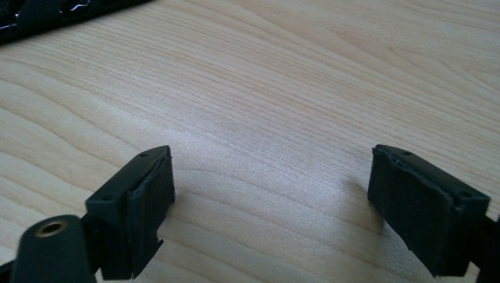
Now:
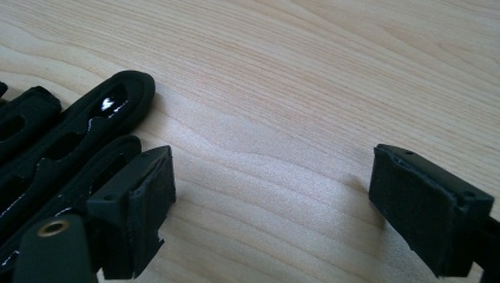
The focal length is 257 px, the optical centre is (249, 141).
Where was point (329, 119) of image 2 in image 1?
[276, 130]
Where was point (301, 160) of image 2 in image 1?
[244, 175]
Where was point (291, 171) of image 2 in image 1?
[234, 186]
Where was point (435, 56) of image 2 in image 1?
[386, 60]
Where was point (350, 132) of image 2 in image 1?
[297, 143]
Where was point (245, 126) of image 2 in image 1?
[189, 141]
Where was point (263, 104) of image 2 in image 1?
[209, 116]
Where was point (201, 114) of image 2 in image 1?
[144, 130]
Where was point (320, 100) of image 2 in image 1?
[267, 110]
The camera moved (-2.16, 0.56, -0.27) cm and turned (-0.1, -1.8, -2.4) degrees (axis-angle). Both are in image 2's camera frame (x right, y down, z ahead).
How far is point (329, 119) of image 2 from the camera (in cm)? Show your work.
In image 1: (276, 130)
Lens distortion: small
Corrected for the turn = (276, 130) rotated by (0.1, 1.8, 2.4) degrees = (285, 131)
Shift in x = 285 - 329 = -44 px
Pixels from centre = 285 - 249 = 36 px
Depth = (focal length · move right - pixels from centre · move ahead) / shift = (257 · (-2.16) - 36 · (-0.27)) / (-44) = (-555.12 - (-9.72)) / (-44) = -545.4 / (-44) = 12.4 cm
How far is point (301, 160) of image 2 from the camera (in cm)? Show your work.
In image 1: (244, 175)
Lens distortion: small
Corrected for the turn = (244, 175) rotated by (0.1, 1.8, 2.4) degrees = (251, 174)
Shift in x = 251 - 301 = -50 px
Pixels from centre = 251 - 249 = 2 px
Depth = (focal length · move right - pixels from centre · move ahead) / shift = (257 · (-2.16) - 2 · (-0.27)) / (-50) = (-555.12 - (-0.54)) / (-50) = -554.58 / (-50) = 11.1 cm
